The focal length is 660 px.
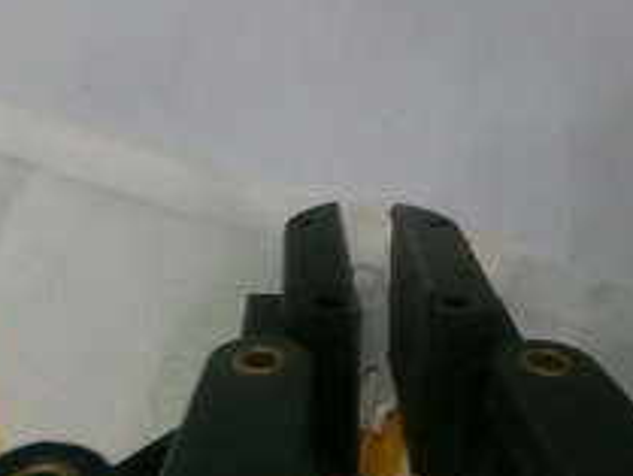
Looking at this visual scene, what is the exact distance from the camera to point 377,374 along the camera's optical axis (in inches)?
3.84

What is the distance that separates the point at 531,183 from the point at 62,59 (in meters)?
0.098

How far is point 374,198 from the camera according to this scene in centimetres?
12.3

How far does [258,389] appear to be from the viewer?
0.197 ft

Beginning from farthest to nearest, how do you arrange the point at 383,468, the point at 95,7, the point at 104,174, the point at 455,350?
the point at 95,7 > the point at 104,174 > the point at 383,468 > the point at 455,350

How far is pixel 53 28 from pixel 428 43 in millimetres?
80

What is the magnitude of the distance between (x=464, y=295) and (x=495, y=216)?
0.056 metres

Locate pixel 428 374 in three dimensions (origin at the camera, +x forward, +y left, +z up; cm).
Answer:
(6.9, -1.2, -1.4)

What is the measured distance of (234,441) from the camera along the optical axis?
5.4cm

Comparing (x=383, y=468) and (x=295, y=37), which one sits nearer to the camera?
(x=383, y=468)

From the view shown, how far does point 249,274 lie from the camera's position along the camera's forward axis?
0.115 metres

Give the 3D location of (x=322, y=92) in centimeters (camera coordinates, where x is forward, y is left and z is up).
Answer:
(13.5, -0.1, 2.9)

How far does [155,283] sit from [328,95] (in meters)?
0.052

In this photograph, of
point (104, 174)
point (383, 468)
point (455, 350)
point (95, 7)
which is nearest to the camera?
point (455, 350)

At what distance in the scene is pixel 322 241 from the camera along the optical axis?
82mm

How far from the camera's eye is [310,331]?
6.8 cm

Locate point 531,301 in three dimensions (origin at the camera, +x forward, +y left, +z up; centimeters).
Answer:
(11.3, -3.7, -1.1)

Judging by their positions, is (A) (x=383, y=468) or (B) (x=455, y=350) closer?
(B) (x=455, y=350)

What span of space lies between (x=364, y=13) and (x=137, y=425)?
98 millimetres

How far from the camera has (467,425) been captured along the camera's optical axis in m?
0.070

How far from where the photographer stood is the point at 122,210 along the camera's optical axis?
12.0 cm

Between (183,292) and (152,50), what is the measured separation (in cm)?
5.7

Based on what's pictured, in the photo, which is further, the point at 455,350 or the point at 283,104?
the point at 283,104
